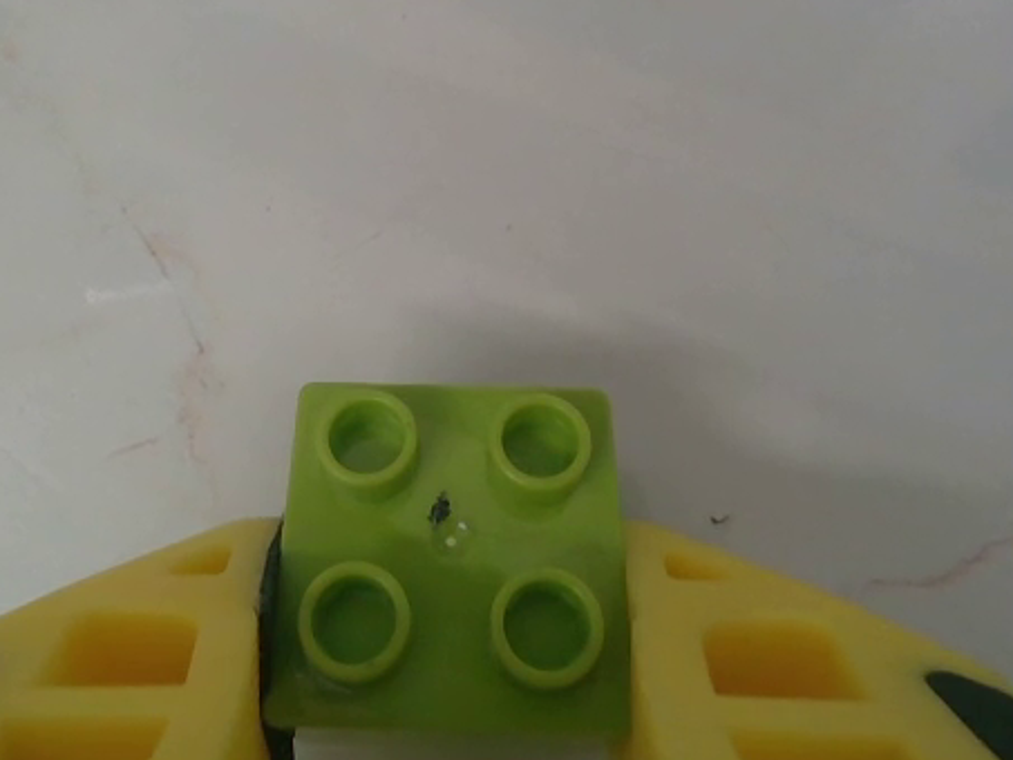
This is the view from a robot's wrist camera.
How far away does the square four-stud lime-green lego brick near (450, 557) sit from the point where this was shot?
Close to 3.1in.
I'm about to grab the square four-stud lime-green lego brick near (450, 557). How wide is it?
Somewhere near 1.2in.
